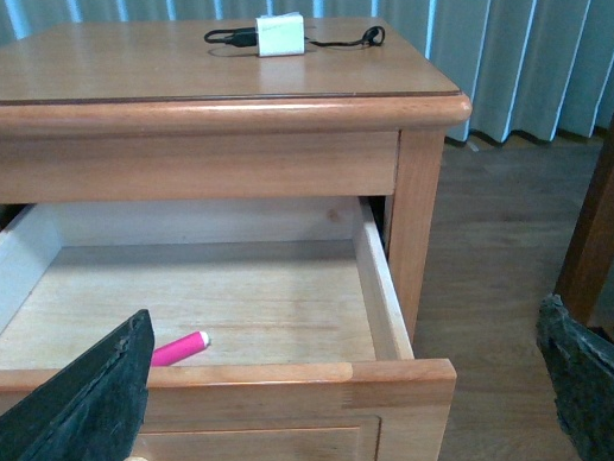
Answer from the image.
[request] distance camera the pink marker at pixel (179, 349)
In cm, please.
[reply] 39.3 centimetres.
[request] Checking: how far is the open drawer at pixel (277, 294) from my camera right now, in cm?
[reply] 46.2 centimetres.
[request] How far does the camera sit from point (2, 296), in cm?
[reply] 42.1 centimetres.
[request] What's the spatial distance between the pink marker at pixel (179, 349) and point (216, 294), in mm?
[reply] 82 millimetres.
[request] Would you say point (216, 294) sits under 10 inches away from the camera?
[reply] No.
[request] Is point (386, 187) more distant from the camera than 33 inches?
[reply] No.
